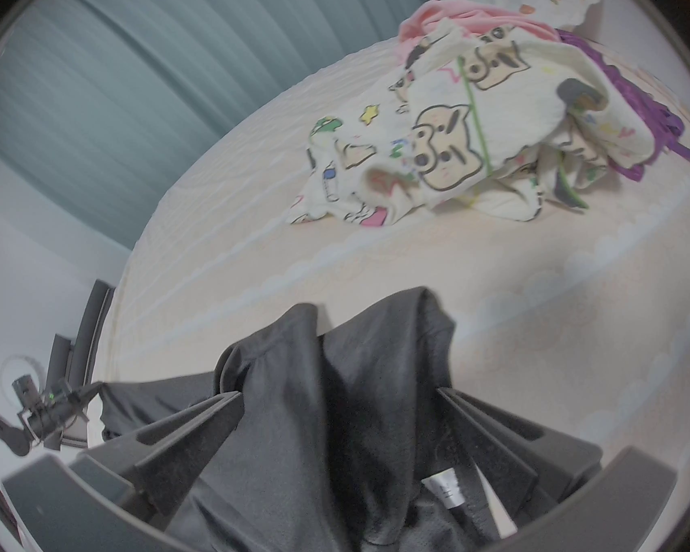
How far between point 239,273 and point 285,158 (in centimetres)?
19.2

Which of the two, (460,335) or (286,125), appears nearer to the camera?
(460,335)

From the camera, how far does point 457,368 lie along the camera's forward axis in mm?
90

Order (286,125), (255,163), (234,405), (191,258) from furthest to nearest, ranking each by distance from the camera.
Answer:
1. (286,125)
2. (255,163)
3. (191,258)
4. (234,405)

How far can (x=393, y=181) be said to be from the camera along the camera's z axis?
0.436 ft

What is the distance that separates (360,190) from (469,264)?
80 millimetres

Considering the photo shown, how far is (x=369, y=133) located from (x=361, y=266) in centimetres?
11.2

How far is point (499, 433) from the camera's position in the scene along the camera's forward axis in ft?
0.154

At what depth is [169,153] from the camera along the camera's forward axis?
1085 mm

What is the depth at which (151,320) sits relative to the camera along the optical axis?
0.907 feet

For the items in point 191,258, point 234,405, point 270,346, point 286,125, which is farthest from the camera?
point 286,125

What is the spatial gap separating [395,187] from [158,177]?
197.5 centimetres

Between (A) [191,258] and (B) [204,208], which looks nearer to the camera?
(A) [191,258]

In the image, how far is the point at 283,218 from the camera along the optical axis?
0.209m

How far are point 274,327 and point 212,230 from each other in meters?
0.245

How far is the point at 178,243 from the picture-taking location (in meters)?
0.360

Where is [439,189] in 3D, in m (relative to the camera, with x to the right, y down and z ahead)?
(0.053, -0.048, 0.108)

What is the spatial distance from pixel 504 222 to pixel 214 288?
272 millimetres

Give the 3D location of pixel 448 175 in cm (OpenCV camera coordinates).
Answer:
(5.6, -5.4, 10.2)

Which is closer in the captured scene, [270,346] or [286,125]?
[270,346]

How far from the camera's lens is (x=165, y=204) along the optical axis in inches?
31.16

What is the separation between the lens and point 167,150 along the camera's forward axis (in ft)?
3.490

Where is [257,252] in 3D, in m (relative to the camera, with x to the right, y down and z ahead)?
(-0.089, -0.024, 0.202)
